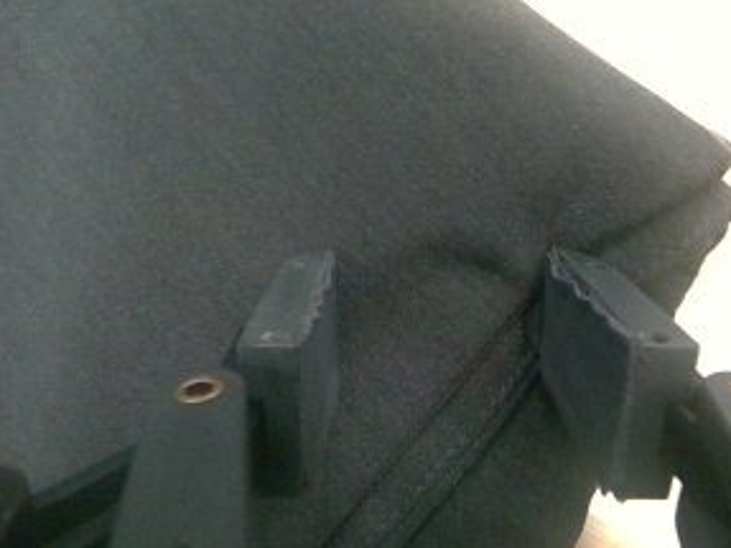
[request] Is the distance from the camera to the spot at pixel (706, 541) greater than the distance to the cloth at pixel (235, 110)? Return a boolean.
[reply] false
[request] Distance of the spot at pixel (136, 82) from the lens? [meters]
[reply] 0.139
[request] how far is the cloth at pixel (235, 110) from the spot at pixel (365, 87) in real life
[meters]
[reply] 0.031
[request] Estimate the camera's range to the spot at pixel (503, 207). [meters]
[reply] 0.101
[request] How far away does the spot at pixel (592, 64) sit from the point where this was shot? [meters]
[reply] 0.104
